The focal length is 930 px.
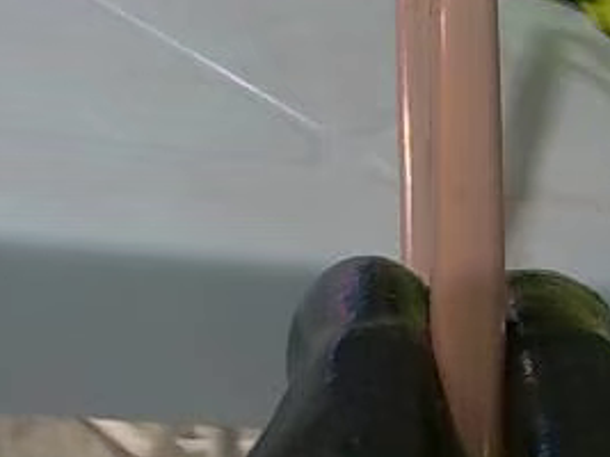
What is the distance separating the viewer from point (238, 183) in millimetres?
173

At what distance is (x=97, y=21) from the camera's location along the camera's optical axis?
0.748 ft

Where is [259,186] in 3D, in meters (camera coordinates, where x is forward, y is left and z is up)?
(0.174, 0.008, 0.008)

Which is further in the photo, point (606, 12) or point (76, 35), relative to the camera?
point (606, 12)

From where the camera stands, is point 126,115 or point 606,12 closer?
point 126,115

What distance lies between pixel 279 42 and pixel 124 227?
100mm

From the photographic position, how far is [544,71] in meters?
0.267

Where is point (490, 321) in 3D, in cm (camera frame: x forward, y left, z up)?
(7.6, -1.6, -0.8)

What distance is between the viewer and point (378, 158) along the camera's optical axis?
19.3cm

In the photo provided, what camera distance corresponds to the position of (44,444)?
1087mm

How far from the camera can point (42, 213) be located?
0.154 metres

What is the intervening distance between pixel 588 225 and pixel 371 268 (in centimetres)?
11.2

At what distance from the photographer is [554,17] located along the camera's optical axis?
1.029 ft

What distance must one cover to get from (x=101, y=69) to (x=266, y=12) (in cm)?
6.5

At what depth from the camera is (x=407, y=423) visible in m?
0.063

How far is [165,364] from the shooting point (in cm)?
16.6

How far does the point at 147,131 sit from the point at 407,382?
127mm

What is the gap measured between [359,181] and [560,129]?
75 mm

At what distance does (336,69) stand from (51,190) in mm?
93

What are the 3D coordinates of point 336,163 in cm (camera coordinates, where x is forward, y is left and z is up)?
(18.8, -0.7, 1.3)
